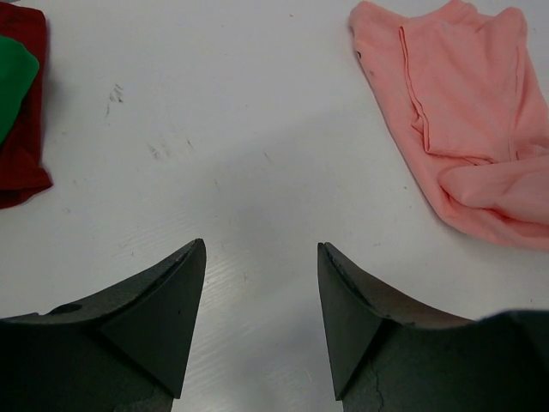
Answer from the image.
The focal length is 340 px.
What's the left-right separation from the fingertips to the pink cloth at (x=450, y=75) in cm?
22.3 cm to the right, more or less.

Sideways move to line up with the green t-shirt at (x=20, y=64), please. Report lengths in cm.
23.7 cm to the left to line up with the green t-shirt at (x=20, y=64).

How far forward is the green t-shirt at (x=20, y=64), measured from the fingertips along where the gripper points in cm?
22.1 cm more.

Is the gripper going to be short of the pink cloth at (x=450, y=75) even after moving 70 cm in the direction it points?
No.

